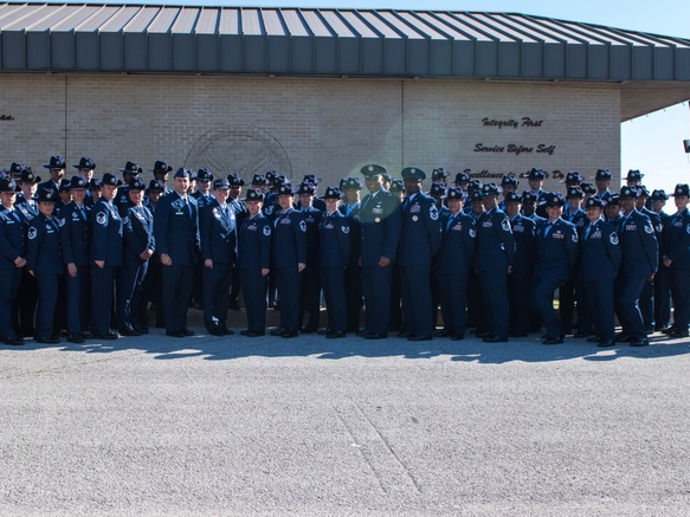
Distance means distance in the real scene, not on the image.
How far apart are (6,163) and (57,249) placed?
25.7ft

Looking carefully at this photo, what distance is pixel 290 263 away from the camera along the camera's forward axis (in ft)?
34.9

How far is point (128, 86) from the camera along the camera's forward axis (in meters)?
16.9

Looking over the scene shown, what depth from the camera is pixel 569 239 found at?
34.8 ft

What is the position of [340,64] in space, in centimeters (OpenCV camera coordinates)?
(-10, -366, 1668)

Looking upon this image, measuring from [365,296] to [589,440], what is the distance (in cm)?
531

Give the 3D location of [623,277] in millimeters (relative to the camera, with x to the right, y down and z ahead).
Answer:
(3288, 224, 10683)

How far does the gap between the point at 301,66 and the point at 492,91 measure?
3.99 meters

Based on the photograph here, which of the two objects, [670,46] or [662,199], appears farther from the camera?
[670,46]

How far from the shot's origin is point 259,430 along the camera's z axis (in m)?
5.83

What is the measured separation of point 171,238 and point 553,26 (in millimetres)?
12818

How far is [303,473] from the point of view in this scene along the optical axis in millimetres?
4947

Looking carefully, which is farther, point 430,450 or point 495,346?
point 495,346

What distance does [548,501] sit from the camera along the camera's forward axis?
15.1 feet

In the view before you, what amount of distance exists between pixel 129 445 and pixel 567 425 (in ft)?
9.65

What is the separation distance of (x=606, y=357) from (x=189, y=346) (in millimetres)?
4379

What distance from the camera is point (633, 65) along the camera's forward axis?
1739 cm

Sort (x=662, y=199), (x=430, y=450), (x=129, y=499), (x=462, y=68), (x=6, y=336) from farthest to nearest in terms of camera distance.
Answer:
(x=462, y=68) > (x=662, y=199) > (x=6, y=336) > (x=430, y=450) > (x=129, y=499)

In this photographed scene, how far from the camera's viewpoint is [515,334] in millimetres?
11115

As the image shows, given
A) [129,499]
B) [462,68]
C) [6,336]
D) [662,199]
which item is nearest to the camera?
[129,499]

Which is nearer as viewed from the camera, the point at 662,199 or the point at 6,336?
the point at 6,336

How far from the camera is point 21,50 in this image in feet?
52.5

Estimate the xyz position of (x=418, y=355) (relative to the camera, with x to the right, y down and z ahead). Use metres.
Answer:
(0.75, 1.00, 9.14)
